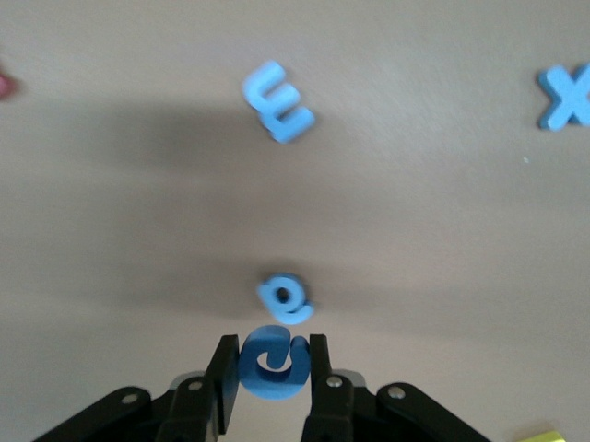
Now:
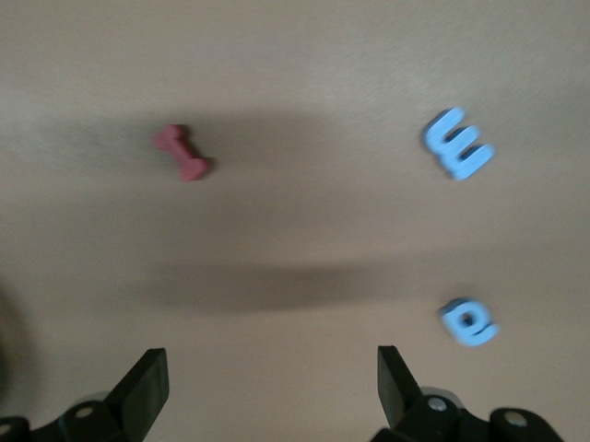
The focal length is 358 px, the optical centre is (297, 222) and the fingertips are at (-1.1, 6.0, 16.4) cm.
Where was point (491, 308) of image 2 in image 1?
[310, 290]
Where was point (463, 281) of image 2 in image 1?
[286, 256]
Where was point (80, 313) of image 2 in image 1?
out of view
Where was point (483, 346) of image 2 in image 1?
[296, 327]
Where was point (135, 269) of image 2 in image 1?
out of view
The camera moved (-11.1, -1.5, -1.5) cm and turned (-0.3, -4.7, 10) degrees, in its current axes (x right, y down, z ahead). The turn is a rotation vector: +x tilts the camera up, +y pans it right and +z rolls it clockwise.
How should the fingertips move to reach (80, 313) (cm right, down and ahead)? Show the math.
Match in image 1: out of view, so can't triangulate
Depth by eye ~ 24.4 cm
Right of the camera = (x - centre x) * depth / focal length = (80 - 297) * 24.4 / 358 = -14.8 cm
Down from the camera = (y - centre y) * depth / focal length = (313 - 222) * 24.4 / 358 = 6.2 cm
From the fingertips = (right, down, depth) - fingertips = (-14.8, 6.2, 24.4) - (-1.1, 6.0, 16.4) = (-13.7, 0.2, 8.0) cm
Between the fingers? no
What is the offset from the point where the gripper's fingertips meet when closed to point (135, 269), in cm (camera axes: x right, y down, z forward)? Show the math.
Match in image 1: out of view, so can't triangulate
Depth by eye ~ 23.3 cm
Right of the camera = (x - centre x) * depth / focal length = (135 - 297) * 23.3 / 358 = -10.5 cm
Down from the camera = (y - centre y) * depth / focal length = (269 - 222) * 23.3 / 358 = 3.1 cm
From the fingertips = (right, down, depth) - fingertips = (-10.5, 3.1, 23.3) - (-1.1, 6.0, 16.4) = (-9.4, -2.9, 6.9) cm
Between the fingers? no
